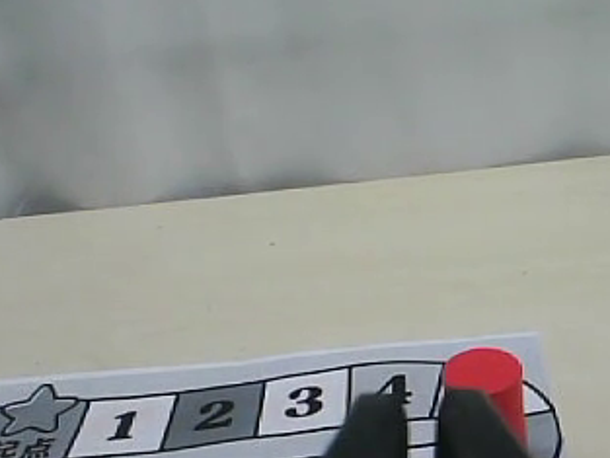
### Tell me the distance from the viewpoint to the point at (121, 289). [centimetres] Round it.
The camera is 64 centimetres from the point at (121, 289).

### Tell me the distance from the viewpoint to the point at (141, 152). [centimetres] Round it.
The camera is 76 centimetres from the point at (141, 152).

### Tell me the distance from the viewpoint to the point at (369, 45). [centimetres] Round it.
The camera is 70 centimetres from the point at (369, 45).

